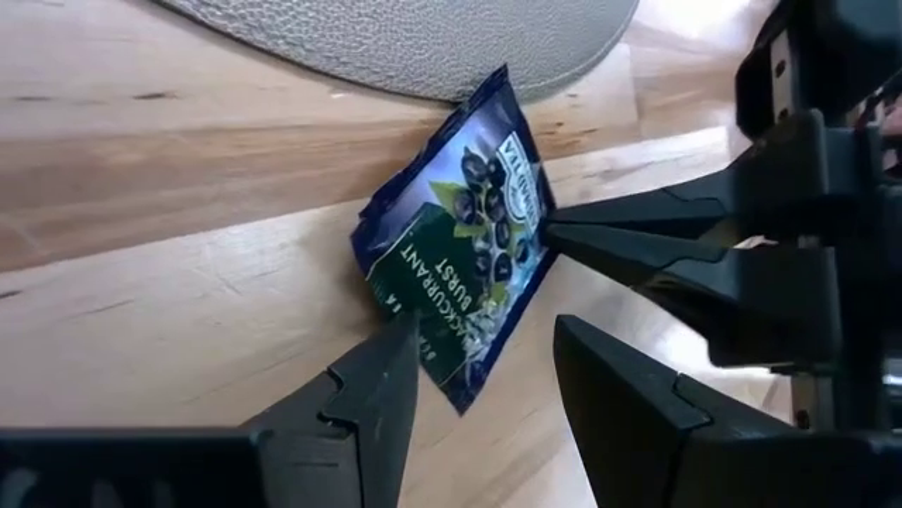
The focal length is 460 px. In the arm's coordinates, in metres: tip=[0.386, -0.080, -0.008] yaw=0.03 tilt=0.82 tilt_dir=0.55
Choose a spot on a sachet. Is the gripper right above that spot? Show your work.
Sachet: at (458, 268)
Where the gripper would land: (447, 330)
Offset right in the image: about 0.003 m
Offset up in the image: about 0.017 m
Image right, in the arm's axes = (cos(yaw), sin(yaw)) = (cos(0.03), sin(0.03)) = (1.000, 0.030)
Image up, in the arm's axes = (-sin(yaw), cos(yaw)) = (-0.030, 1.000)
Move = offset right * image right + offset up * image up = 0.003 * (1.000, 0.030) + 0.017 * (-0.030, 1.000) = (0.002, 0.017) m
Target = tip + move = (0.386, -0.080) + (0.002, 0.017) = (0.388, -0.063) m
Distance to move = sqrt(0.002^2 + 0.017^2) = 0.017 m
Lined up (within 0.02 m)? 0.017 < 0.02, so yes
